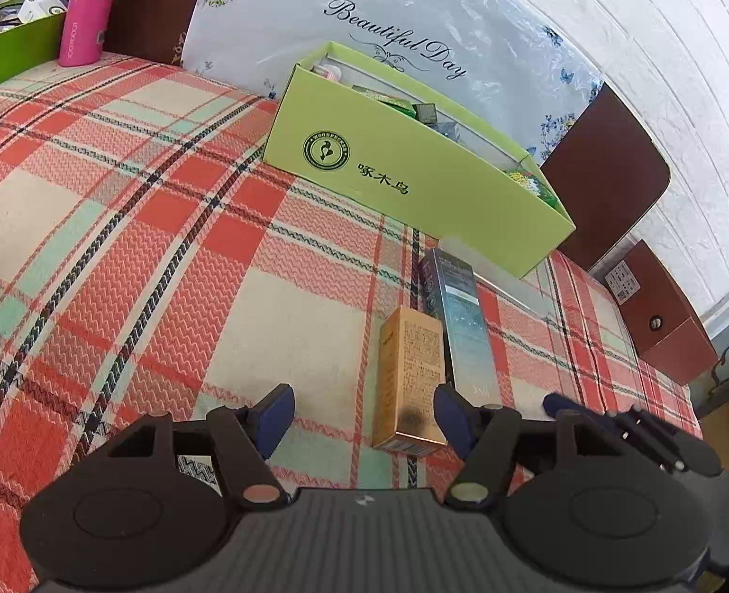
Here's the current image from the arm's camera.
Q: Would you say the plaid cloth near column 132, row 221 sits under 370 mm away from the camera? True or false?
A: True
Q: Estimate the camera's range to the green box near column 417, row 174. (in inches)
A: 10.4 in
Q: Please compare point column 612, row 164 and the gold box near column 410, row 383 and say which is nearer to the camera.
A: The gold box near column 410, row 383
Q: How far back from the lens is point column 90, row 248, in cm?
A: 15.3 cm
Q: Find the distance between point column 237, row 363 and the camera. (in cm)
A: 16.3 cm
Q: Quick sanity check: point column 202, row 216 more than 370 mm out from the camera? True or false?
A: False
